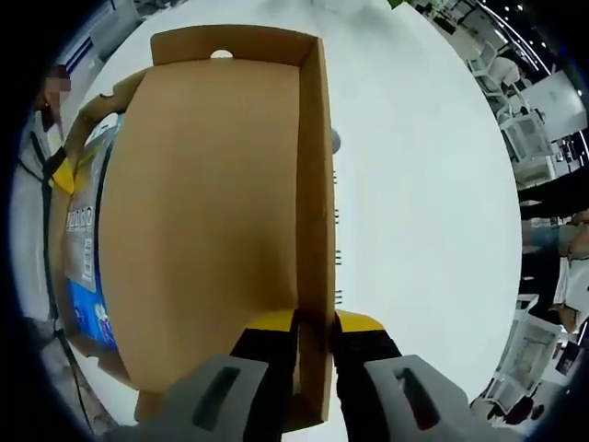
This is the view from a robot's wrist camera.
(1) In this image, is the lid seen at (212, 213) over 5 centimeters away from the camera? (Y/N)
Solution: Y
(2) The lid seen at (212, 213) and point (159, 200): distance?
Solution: 4.6 centimeters
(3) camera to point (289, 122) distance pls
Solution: 14.7 centimeters
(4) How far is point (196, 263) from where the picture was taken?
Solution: 12.0 centimeters
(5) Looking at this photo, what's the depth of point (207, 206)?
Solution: 12.5 centimeters
